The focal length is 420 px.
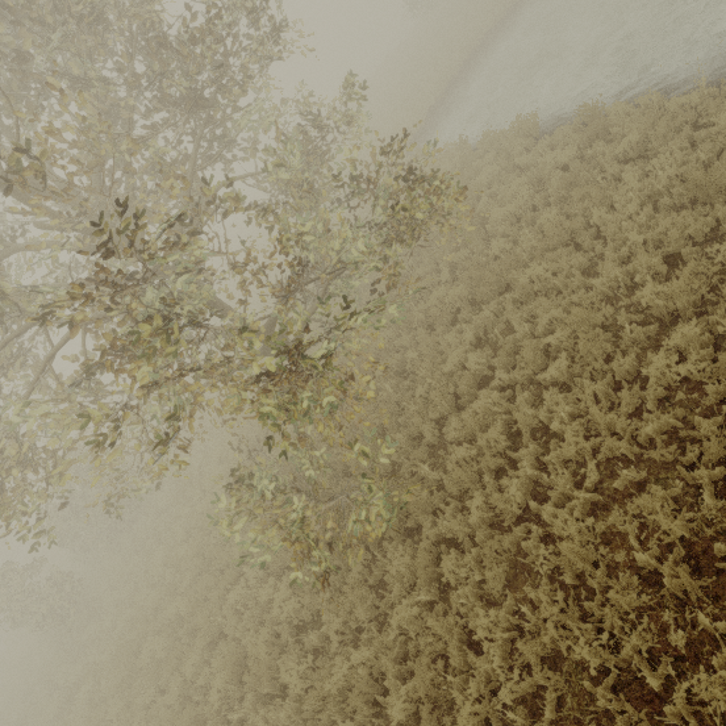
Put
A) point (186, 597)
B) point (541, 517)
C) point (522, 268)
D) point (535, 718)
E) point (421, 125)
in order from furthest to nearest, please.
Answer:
point (421, 125), point (186, 597), point (522, 268), point (541, 517), point (535, 718)

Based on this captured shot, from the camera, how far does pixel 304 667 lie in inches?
296

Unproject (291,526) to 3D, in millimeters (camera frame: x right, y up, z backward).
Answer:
(-1040, -2393, -6313)

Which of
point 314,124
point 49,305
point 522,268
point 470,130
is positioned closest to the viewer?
point 49,305

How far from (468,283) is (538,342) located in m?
2.94

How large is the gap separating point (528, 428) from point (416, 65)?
92.2 ft

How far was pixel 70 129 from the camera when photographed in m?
4.81

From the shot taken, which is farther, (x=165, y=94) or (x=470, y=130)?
(x=470, y=130)

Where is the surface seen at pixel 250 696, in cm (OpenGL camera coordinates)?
(-212, -633, -832)

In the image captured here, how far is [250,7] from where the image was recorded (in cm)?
734

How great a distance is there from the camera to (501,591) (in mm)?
6245

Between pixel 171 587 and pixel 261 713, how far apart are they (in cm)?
688

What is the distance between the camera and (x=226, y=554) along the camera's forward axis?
11.5 meters

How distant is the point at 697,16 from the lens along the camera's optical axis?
33.4ft

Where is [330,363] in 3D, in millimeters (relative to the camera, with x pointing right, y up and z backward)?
(-353, 2, -4744)

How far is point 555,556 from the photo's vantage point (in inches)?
231

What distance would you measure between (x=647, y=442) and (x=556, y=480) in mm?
1325

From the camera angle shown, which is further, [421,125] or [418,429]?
[421,125]

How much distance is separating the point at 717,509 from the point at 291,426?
1026cm

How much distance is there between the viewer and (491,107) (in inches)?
635

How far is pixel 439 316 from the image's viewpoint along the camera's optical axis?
407 inches

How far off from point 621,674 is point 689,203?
7.42m

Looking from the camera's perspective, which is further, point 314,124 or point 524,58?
point 524,58
